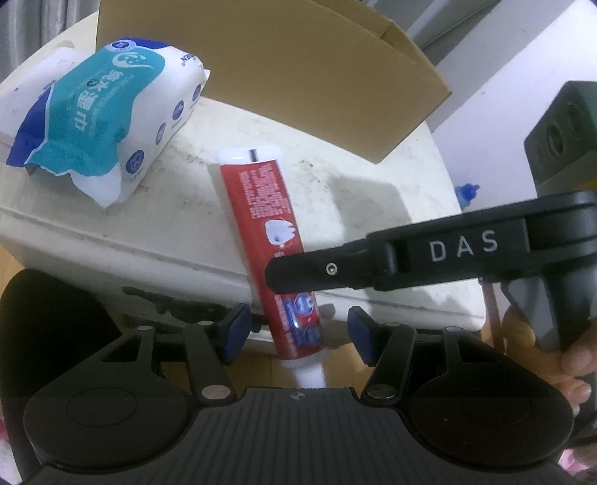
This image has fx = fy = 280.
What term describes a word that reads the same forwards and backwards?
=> Such a word is called a palindrome.
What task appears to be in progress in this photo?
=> A gripper appears to be positioned to pick up a red tube from a white surface.
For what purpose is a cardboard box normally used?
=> A cardboard box is normally used for storing or transporting goods.
Range to the red toothpaste tube @ (270,219)? In cm, please.
=> around 15.9 centimetres
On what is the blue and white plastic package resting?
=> The blue and white plastic package is resting on a white tabletop.
